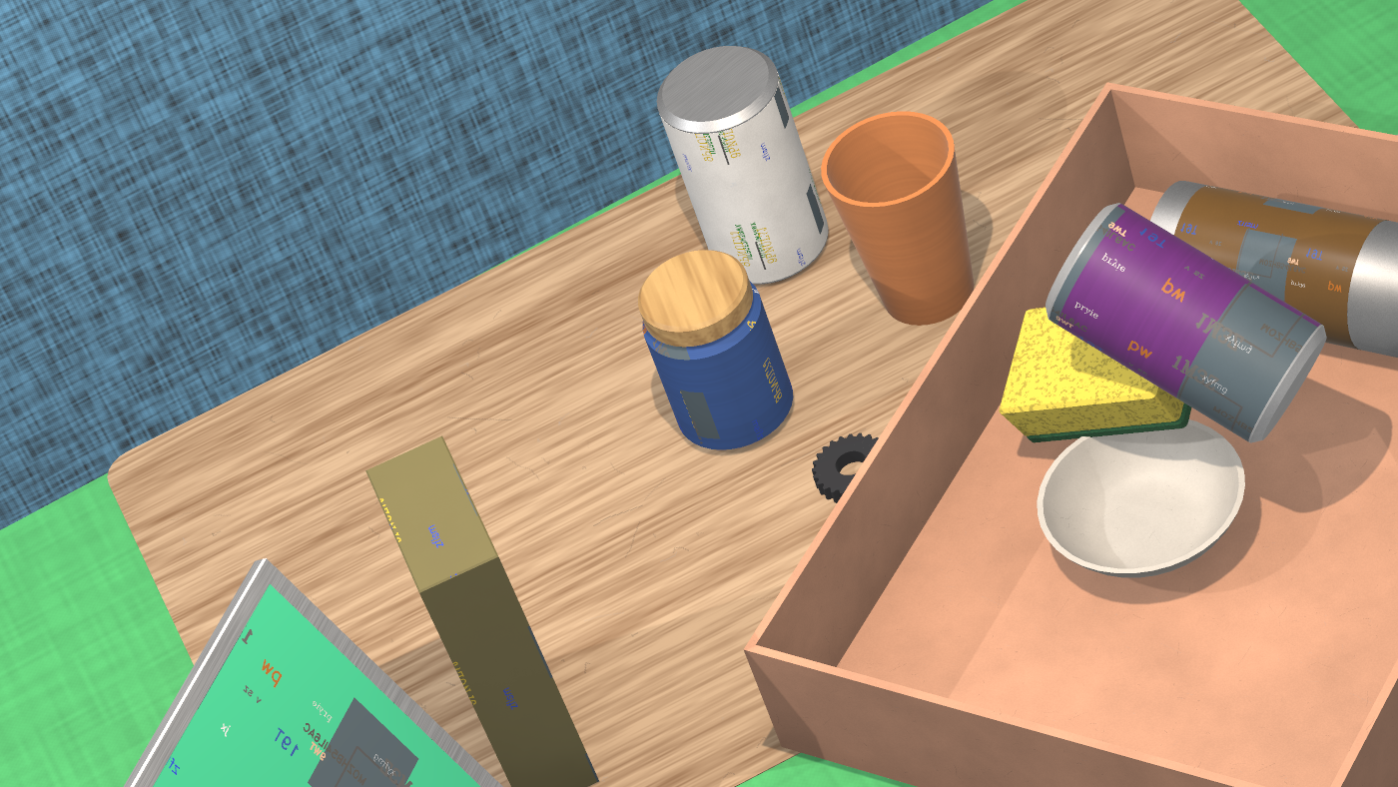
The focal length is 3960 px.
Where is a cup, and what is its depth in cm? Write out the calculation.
Position in the image: (904, 212)
Edge pixels: (867, 118), (961, 309)
Size in pixels = sqrt((961 - 867)^2 + (309 - 118)^2) = 213 px
Actual size ≈ 11.3 cm
Distance from the camera = focal length * actual size / size in pixels = 3960 * 11.3 / 213 = 210.1 cm
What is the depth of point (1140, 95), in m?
2.060
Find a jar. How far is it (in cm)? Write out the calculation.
Position in the image: (714, 350)
Edge pixels: (680, 255), (747, 444)
Size in pixels = sqrt((747 - 680)^2 + (444 - 255)^2) = 201 px
Actual size ≈ 10.5 cm
Distance from the camera = focal length * actual size / size in pixels = 3960 * 10.5 / 201 = 206.9 cm
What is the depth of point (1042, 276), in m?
2.045
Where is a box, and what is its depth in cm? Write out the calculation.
Position in the image: (479, 618)
Edge pixels: (443, 643), (520, 608)
Size in pixels = sqrt((520 - 443)^2 + (643 - 608)^2) = 85 px
Actual size ≈ 3.9 cm
Distance from the camera = focal length * actual size / size in pixels = 3960 * 3.9 / 85 = 181.7 cm
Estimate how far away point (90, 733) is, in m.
2.046
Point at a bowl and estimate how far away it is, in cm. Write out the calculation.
Position in the image: (1141, 499)
Edge pixels: (1039, 518), (1244, 486)
Size in pixels = sqrt((1244 - 1039)^2 + (518 - 486)^2) = 207 px
Actual size ≈ 10.1 cm
Distance from the camera = focal length * actual size / size in pixels = 3960 * 10.1 / 207 = 193.2 cm
